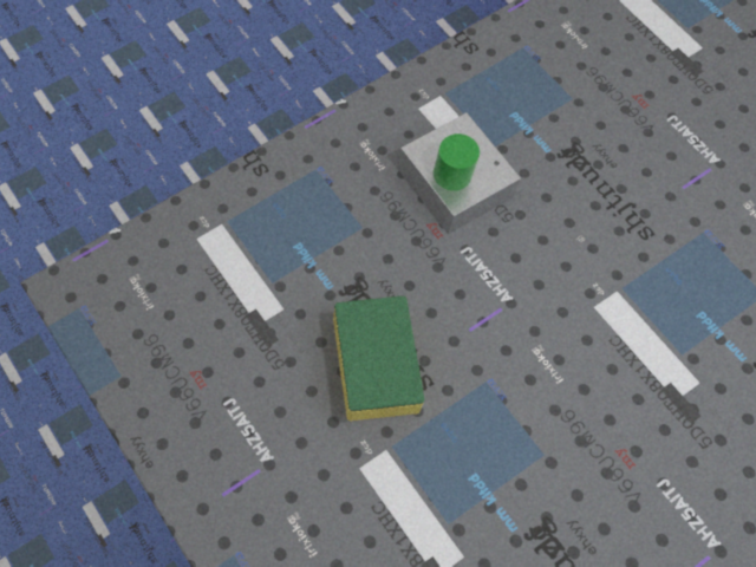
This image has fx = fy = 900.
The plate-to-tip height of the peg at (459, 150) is 42mm.
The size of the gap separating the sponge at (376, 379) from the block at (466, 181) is 97mm.
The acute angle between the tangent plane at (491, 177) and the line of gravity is 90°.
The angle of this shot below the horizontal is 65°.
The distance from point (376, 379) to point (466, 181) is 216mm.
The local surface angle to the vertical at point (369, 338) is 90°.
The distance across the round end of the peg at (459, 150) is 39mm.
